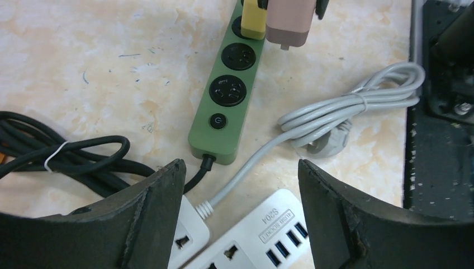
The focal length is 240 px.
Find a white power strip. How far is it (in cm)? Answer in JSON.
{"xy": [265, 242], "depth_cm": 18.3}
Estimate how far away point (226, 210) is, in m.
0.223
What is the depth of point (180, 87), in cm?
27.3
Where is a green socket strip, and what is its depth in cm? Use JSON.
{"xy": [219, 119], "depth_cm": 22.5}
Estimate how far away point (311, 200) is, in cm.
12.1
